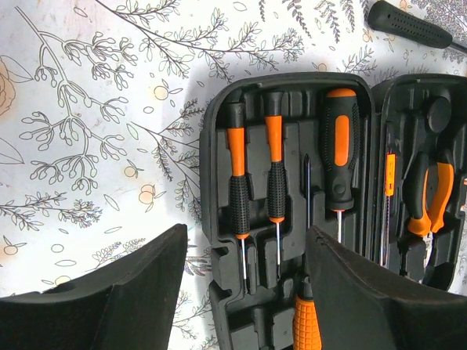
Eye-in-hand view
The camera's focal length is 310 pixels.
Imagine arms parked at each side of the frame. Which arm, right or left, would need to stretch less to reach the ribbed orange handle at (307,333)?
Right.

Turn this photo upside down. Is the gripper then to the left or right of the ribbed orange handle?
Right.

